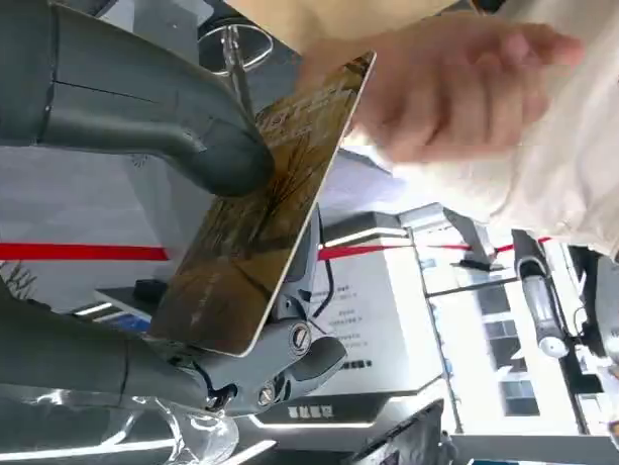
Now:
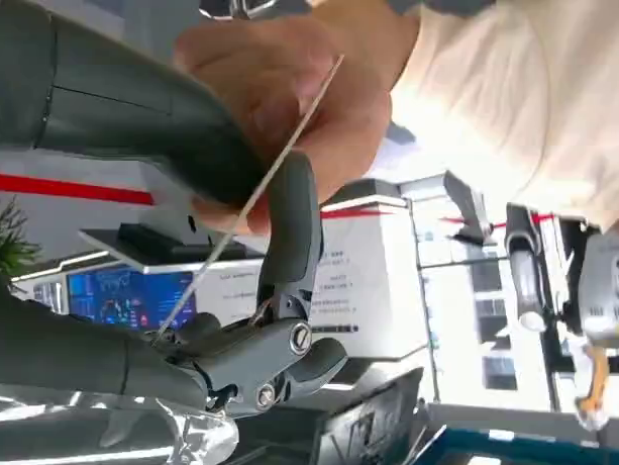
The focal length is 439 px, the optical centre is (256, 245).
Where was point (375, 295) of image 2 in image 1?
[385, 327]
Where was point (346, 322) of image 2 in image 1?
[359, 358]
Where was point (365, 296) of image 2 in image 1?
[375, 329]
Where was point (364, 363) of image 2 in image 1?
[381, 398]
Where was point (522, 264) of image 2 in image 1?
[535, 289]
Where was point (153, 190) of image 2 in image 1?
[167, 245]
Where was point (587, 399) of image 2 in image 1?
out of view
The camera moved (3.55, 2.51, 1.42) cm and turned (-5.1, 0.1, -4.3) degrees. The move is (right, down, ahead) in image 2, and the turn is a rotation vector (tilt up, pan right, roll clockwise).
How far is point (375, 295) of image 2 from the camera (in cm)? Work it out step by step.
Match in image 1: (385, 327)
Lens distortion: small
With the camera's turn undone = (385, 327) rotated by (5.1, -0.1, 4.3) degrees = (377, 296)
Disparity in x = 377 - 375 = 2 px, too small to triangulate
Depth ~ 544.4 cm
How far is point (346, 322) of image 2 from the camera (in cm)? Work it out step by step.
Match in image 1: (359, 358)
Lens distortion: small
With the camera's turn undone = (359, 358) rotated by (5.1, -0.1, 4.3) degrees = (349, 324)
Disparity in x = 349 - 346 = 3 px, too small to triangulate
Depth ~ 564.4 cm
